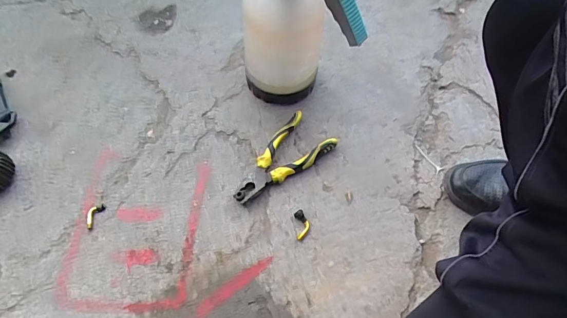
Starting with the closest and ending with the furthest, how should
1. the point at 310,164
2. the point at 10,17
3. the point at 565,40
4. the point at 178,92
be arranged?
the point at 565,40 → the point at 310,164 → the point at 178,92 → the point at 10,17

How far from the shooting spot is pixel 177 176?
0.635 m

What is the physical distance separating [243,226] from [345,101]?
0.298m

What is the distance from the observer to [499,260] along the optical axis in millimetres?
333

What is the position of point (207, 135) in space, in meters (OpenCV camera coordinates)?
(-0.131, -0.040, 0.672)

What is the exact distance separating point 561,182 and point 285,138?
0.425 m

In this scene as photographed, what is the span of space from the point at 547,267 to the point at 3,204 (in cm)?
70.8

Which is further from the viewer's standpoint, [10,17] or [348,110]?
[10,17]

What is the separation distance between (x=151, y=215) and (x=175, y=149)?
0.119 m

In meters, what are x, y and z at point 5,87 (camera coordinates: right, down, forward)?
(-0.501, -0.128, 0.701)

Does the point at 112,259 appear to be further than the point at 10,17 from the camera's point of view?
No

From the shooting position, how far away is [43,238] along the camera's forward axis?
0.584m

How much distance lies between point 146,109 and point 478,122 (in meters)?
0.598

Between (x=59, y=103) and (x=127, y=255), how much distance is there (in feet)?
1.049

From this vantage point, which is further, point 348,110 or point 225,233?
point 348,110

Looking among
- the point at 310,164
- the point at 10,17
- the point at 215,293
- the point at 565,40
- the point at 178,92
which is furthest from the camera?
the point at 10,17

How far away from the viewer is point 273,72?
2.068 feet

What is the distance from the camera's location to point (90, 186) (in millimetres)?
623

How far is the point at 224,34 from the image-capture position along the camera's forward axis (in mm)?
783

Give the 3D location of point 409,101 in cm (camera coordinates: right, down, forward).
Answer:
(23.3, -10.7, 72.3)

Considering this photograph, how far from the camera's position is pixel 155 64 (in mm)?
742

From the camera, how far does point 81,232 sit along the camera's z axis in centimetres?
58.8

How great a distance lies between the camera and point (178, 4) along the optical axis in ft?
2.689
